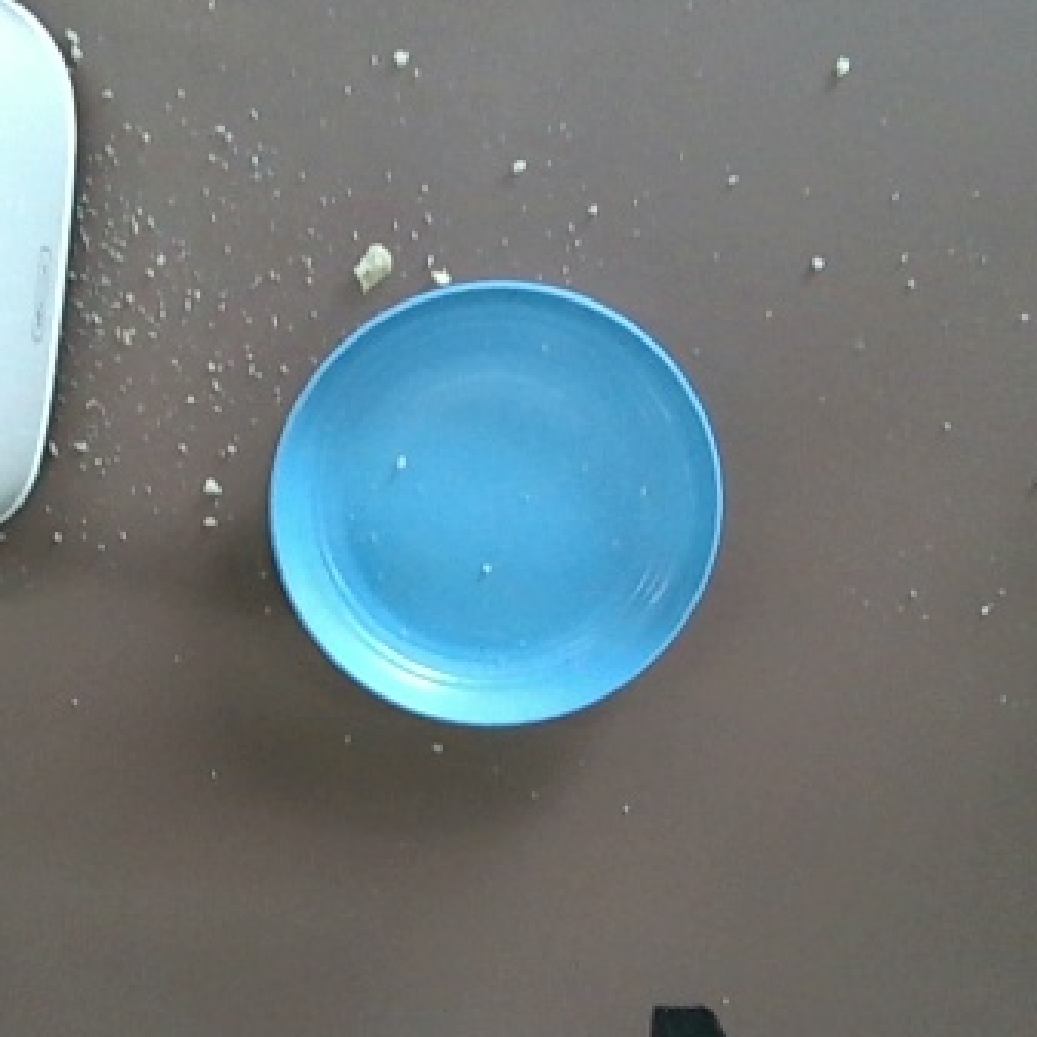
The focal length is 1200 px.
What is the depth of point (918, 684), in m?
0.562
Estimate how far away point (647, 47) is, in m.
0.494
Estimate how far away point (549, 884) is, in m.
0.592
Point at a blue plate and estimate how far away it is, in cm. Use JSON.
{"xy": [496, 469], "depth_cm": 53.4}
